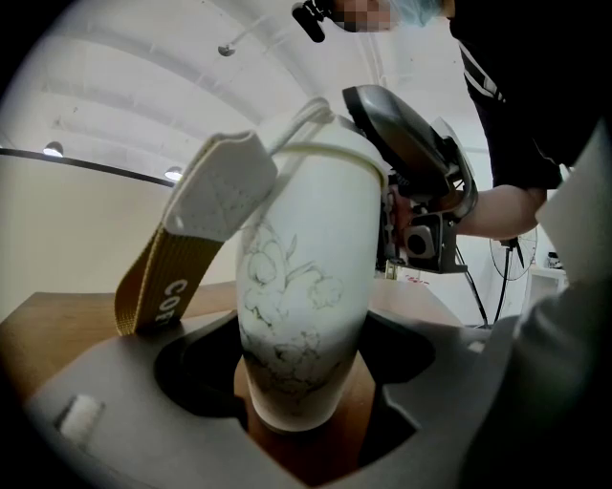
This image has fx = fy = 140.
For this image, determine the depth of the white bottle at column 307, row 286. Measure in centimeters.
~6.2 centimeters
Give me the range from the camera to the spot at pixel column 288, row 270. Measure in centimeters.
~6.2 centimeters
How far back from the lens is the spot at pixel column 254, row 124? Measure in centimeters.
~271.9 centimeters
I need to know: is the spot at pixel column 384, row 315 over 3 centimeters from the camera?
yes
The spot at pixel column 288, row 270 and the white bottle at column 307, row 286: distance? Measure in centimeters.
~1.1 centimeters
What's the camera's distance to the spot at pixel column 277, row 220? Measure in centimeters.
~6.1 centimeters
